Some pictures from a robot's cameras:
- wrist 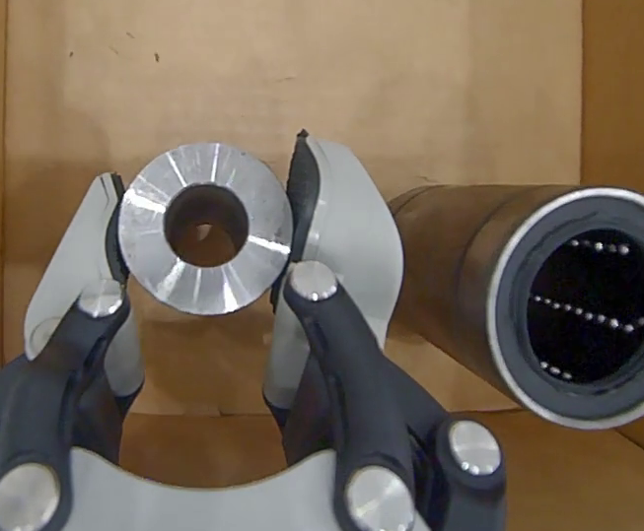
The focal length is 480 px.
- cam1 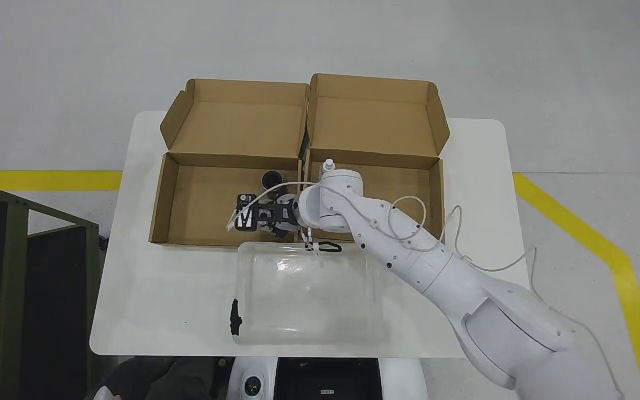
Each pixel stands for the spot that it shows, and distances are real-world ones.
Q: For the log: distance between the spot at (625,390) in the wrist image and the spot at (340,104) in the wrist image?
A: 11 centimeters
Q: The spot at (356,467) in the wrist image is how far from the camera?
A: 7 centimeters
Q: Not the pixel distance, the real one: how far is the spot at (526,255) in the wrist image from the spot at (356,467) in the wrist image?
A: 6 centimeters
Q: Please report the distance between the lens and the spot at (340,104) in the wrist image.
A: 16 centimeters
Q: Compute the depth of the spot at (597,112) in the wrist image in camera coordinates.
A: 17 centimeters
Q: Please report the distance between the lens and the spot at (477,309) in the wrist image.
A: 11 centimeters
